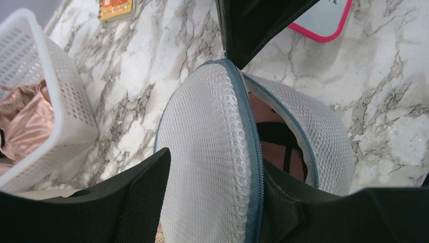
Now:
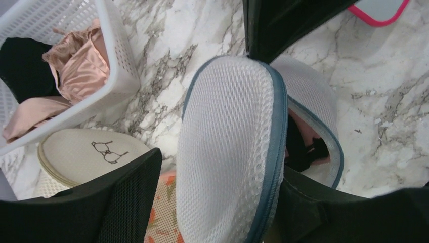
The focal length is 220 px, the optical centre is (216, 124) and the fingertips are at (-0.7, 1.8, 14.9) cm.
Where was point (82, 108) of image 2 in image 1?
[25, 165]
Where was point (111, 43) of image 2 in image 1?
[55, 92]
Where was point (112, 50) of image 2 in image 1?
[56, 99]
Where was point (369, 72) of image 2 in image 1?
[328, 87]
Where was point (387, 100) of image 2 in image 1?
[353, 112]
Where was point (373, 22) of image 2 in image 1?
[319, 38]
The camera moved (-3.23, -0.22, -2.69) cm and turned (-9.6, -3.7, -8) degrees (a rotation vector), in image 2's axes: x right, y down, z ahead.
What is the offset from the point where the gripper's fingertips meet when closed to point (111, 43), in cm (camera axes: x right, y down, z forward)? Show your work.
Same point in image 1: (55, 92)
Lens distortion: small
With the camera's turn undone = (55, 92) rotated by (9.6, 3.7, 8) degrees = (77, 34)
Disparity in x = 77 - 111 = -34 px
Pixels from centre = 77 - 216 = -139 px
Depth = (focal length * move right - pixels from centre * move ahead) / disparity = (220 * (-3.23) - (-139) * (-2.69)) / (-34) = (-710.6 - 373.91) / (-34) = -1084.51 / (-34) = 31.9 cm
Right of the camera ≈ -15.4 cm
Down from the camera ≈ -11.8 cm
Offset = (right, down, depth) - fingertips = (-15.4, -11.8, 31.9) - (-0.7, 1.8, 14.9) = (-14.7, -13.6, 17.0) cm
Is that point where the fingertips would close? no
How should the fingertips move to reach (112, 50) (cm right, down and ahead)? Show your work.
Same point in image 1: (56, 99)
Lens distortion: small
With the camera's turn undone = (56, 99) rotated by (9.6, 3.7, 8) degrees = (78, 41)
Disparity in x = 78 - 112 = -34 px
Pixels from centre = 78 - 216 = -138 px
Depth = (focal length * move right - pixels from centre * move ahead) / disparity = (220 * (-3.23) - (-138) * (-2.69)) / (-34) = (-710.6 - 371.22) / (-34) = -1081.82 / (-34) = 31.8 cm
Right of the camera ≈ -15.3 cm
Down from the camera ≈ -10.7 cm
Offset = (right, down, depth) - fingertips = (-15.3, -10.7, 31.8) - (-0.7, 1.8, 14.9) = (-14.6, -12.5, 16.9) cm
Is that point where the fingertips would close? no
